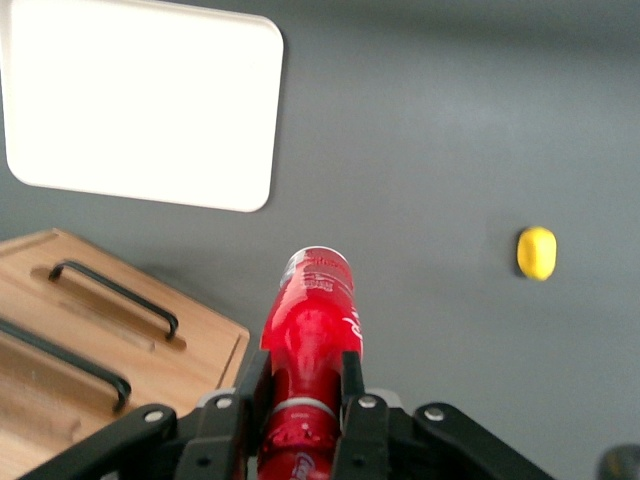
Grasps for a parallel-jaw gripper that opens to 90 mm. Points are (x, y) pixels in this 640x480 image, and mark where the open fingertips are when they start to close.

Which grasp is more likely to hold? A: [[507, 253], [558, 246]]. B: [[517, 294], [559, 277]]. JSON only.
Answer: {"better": "A", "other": "misses"}

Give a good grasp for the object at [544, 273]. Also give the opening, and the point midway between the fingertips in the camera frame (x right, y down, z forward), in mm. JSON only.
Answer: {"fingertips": [[507, 252], [558, 249]], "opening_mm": 83, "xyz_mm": [329, 17, 606]}

